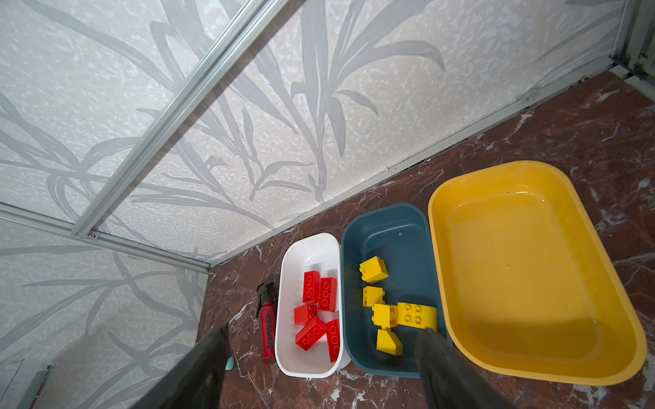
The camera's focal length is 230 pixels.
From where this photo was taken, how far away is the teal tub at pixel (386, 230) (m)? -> I'd say 0.473 m.
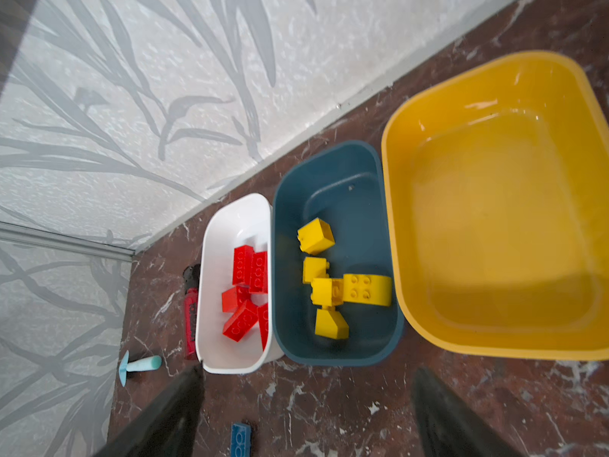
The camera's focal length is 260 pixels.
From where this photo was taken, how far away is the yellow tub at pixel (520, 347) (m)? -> I'd say 0.190 m.
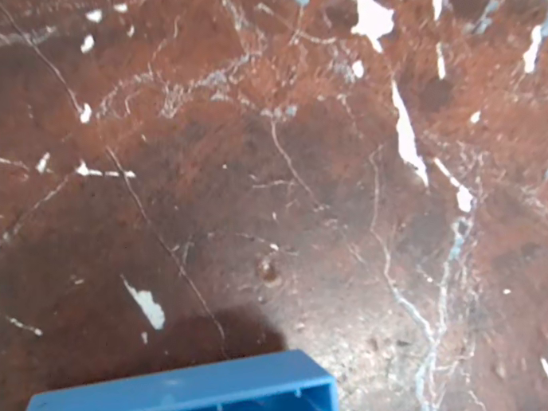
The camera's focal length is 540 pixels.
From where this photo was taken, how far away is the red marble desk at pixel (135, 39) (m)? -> I'd say 0.121 m.
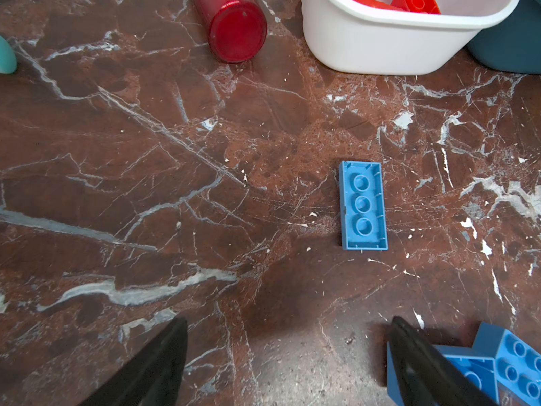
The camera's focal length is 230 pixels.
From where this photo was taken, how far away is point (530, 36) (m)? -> I'd say 0.172 m.
